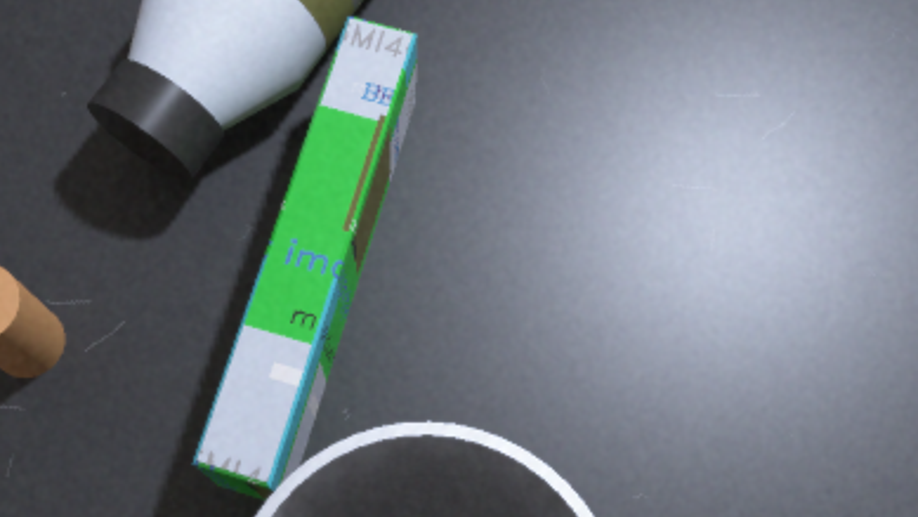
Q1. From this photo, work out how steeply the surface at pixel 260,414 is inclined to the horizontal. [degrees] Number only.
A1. 0

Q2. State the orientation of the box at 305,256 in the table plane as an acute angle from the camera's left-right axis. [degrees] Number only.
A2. 74

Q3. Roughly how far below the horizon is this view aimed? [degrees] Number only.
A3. 74

